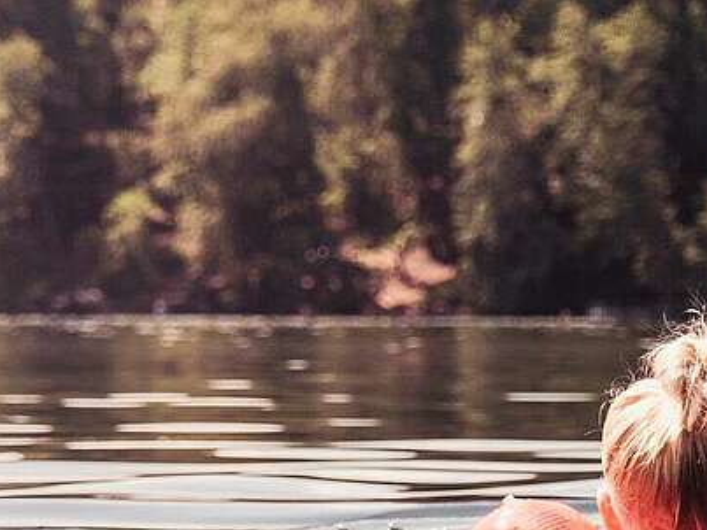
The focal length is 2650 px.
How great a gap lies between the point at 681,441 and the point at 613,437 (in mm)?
307

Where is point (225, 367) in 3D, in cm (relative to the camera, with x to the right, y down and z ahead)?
(-160, 128, 3324)

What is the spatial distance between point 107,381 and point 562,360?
9.13 meters

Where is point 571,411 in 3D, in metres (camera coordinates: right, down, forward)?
(1.82, 1.23, 22.21)

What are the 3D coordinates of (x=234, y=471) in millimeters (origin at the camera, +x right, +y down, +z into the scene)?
(-689, 1191, 15349)

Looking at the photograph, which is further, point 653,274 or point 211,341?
point 653,274

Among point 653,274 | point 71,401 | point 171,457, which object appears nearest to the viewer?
point 171,457

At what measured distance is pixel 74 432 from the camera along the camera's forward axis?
19298 mm

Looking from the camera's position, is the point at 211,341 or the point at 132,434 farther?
the point at 211,341

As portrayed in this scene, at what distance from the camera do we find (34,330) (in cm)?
5656

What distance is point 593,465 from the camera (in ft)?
51.6

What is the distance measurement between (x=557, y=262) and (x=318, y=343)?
3430cm

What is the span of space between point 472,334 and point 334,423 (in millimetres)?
33111

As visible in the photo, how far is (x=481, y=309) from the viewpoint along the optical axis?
260 feet

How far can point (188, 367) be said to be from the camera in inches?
1313

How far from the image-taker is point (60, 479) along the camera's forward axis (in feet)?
48.3

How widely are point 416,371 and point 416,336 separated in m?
20.7

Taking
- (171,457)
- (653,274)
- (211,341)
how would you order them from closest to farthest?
1. (171,457)
2. (211,341)
3. (653,274)

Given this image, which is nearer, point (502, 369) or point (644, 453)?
point (644, 453)

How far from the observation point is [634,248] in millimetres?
79167

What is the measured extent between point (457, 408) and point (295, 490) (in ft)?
28.8

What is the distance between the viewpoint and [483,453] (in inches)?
662

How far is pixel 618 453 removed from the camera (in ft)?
24.3
